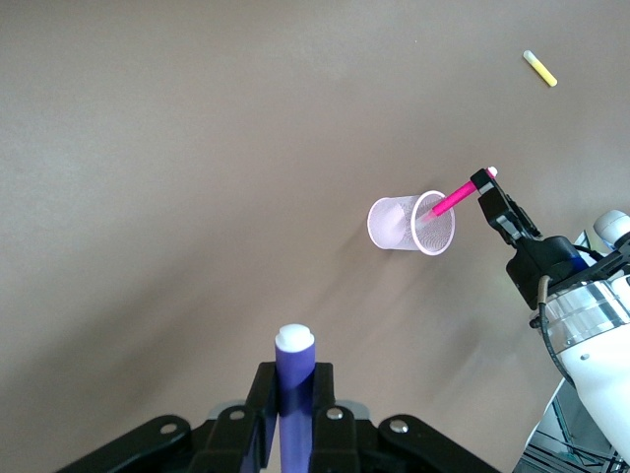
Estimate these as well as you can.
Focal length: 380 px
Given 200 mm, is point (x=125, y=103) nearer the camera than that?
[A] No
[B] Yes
A
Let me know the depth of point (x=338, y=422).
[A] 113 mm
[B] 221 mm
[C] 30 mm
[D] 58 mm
A
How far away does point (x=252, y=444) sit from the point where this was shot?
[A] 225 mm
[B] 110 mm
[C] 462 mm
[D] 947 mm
B
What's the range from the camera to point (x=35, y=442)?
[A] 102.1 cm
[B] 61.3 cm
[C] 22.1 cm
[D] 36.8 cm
D
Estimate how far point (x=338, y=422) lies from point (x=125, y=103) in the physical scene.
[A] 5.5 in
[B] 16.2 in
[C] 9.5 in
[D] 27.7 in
B
